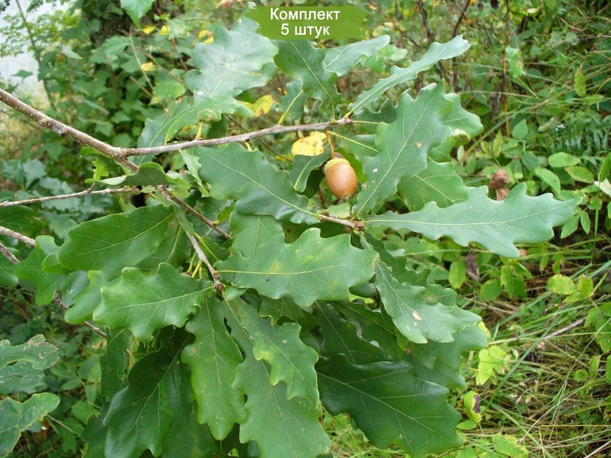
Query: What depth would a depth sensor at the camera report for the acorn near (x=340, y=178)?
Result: 46.6cm
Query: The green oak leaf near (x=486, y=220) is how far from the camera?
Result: 41.2cm
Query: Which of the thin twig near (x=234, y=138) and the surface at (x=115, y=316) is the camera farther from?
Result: the thin twig near (x=234, y=138)
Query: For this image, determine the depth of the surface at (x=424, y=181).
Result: 45.8cm
